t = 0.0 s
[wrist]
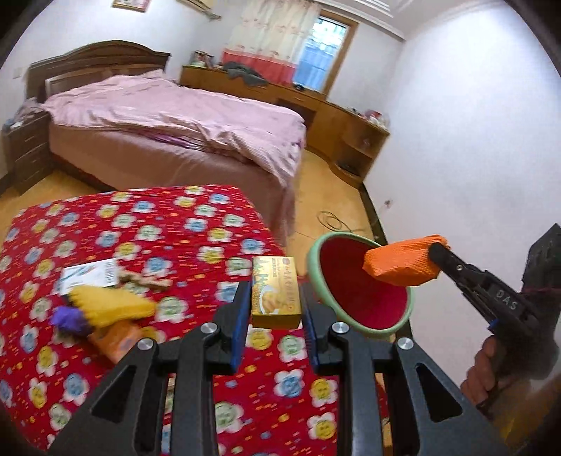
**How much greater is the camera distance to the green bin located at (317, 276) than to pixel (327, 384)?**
about 12.3 cm

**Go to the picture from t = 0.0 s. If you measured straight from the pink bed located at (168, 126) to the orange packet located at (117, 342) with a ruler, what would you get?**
about 97.8 cm

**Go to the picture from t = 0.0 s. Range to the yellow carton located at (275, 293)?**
about 11.2 cm

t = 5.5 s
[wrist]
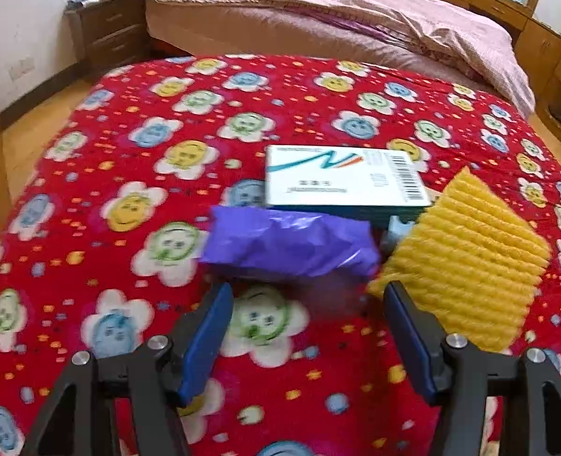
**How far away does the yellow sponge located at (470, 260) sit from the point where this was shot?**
about 11.1 cm

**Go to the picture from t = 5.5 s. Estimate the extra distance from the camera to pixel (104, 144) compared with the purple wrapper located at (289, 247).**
about 7.0 cm

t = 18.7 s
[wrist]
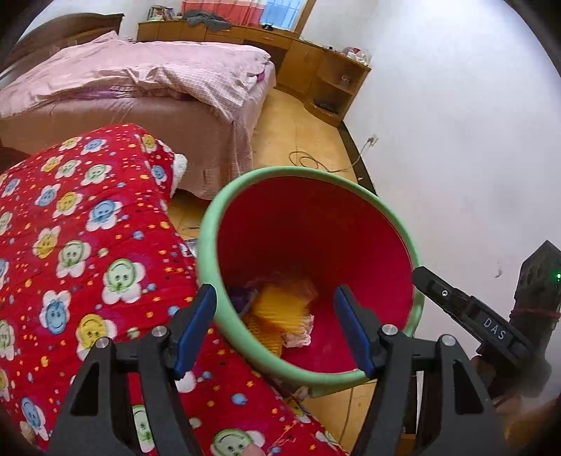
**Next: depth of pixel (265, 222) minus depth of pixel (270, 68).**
about -116.1 cm

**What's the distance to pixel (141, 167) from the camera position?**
about 20.6 cm

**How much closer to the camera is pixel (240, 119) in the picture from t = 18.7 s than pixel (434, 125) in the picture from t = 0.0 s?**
57.4 cm

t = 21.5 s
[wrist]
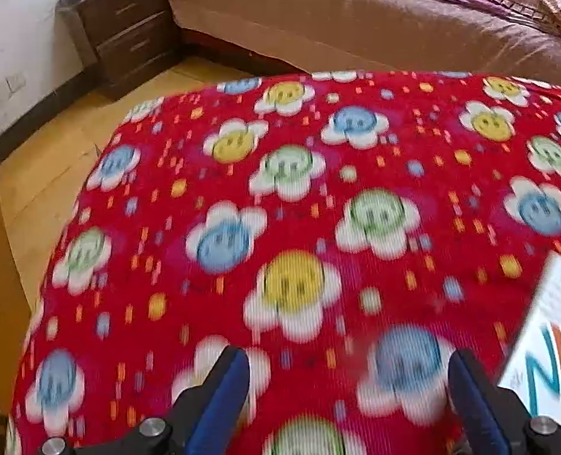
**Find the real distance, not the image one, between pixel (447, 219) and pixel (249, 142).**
about 12.3 cm

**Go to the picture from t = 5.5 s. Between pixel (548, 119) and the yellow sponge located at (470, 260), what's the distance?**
about 269.0 cm

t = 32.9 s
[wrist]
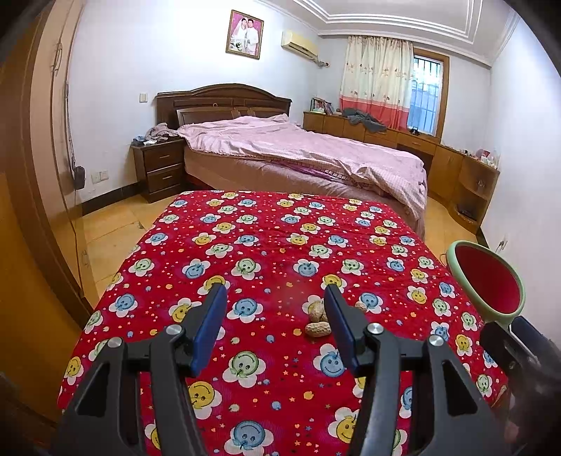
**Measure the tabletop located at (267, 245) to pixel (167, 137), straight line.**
about 179.5 cm

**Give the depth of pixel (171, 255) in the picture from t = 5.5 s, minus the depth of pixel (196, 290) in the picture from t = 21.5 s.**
-2.2 cm

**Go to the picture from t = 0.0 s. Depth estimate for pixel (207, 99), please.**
about 157.9 cm

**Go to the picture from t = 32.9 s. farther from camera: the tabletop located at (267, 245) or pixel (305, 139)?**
pixel (305, 139)

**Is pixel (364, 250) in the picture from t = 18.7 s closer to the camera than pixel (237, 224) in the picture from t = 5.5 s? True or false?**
false

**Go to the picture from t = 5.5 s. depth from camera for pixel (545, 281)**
about 13.5 cm

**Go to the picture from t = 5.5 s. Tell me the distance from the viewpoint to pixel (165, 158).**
about 18.2 cm

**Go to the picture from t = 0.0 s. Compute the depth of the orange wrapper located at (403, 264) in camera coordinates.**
about 18.0 cm

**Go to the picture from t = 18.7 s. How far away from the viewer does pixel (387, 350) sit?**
about 6.4 cm

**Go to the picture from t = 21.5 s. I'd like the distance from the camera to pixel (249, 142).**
about 22.1 cm

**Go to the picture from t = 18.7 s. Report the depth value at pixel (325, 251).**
about 34.4 cm

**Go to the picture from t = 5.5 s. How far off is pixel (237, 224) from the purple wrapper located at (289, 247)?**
about 2.4 cm

